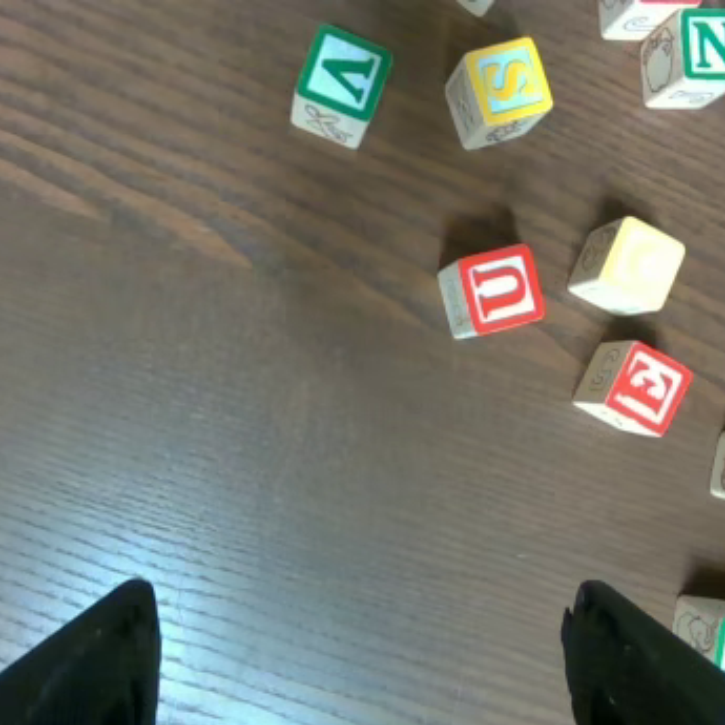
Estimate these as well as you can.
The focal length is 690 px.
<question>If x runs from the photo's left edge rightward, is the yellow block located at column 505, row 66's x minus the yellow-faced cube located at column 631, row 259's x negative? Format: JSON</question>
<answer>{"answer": "yes"}</answer>
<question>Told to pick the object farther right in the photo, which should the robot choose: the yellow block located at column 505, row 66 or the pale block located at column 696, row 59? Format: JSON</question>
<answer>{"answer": "the pale block"}</answer>
